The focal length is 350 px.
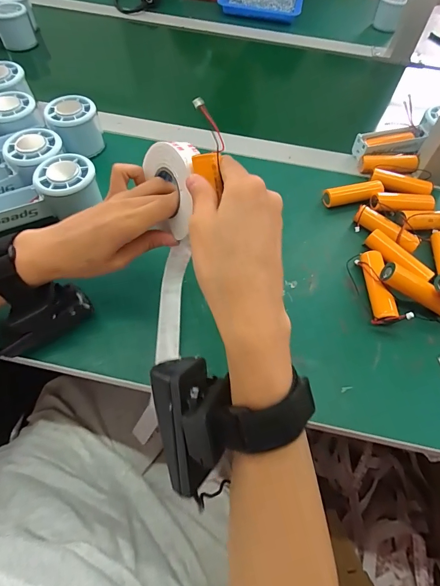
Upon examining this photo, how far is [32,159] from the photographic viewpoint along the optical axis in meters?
0.347

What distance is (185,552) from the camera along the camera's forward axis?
41.7 cm

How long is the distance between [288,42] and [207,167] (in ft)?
1.803

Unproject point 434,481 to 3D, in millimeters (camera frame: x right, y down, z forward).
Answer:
(418, 347, 736)

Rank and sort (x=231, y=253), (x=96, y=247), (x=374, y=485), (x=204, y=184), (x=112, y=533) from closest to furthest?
(x=231, y=253) → (x=204, y=184) → (x=96, y=247) → (x=112, y=533) → (x=374, y=485)

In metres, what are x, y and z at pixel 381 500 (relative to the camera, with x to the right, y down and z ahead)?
(0.307, 0.371, 0.729)

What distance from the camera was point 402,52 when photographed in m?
0.552

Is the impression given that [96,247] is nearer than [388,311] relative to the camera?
Yes

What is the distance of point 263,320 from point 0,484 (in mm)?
354

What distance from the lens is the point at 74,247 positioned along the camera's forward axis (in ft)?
0.885

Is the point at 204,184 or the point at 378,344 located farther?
the point at 378,344

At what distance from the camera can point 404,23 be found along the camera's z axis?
0.534 meters

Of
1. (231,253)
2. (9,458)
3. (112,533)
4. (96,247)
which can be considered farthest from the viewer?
(9,458)

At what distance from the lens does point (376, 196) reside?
376 millimetres

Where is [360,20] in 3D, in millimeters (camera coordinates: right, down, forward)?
(311, -606, 638)

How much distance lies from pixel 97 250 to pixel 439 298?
0.991 ft

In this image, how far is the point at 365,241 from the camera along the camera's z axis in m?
0.365

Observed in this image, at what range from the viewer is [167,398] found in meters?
0.219

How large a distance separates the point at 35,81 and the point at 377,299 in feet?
2.216

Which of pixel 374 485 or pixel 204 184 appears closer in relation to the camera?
pixel 204 184

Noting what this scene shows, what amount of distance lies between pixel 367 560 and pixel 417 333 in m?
0.521

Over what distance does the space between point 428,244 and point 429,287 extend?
84 mm

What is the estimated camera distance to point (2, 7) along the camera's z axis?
1.635 ft
